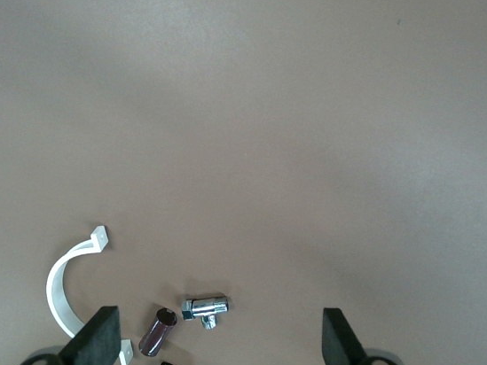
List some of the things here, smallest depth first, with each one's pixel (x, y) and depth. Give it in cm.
1. chrome pipe valve: [207, 309], 43.4 cm
2. dark brown cylinder: [165, 321], 44.4 cm

